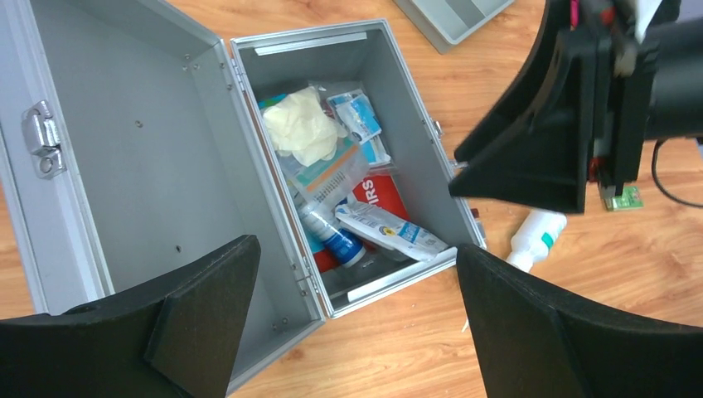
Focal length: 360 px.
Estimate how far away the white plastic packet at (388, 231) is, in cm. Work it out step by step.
Actual span: about 10.8 cm
Edges: (337, 206), (436, 254)
Span in pixels = sqrt((436 - 337)^2 + (254 - 206)^2) = 110 px
Distance = focal length * actual span / span in pixels = 360 * 10.8 / 110 = 35.3 cm
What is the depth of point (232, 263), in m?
0.121
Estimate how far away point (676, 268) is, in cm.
55.4
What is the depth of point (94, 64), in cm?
21.6
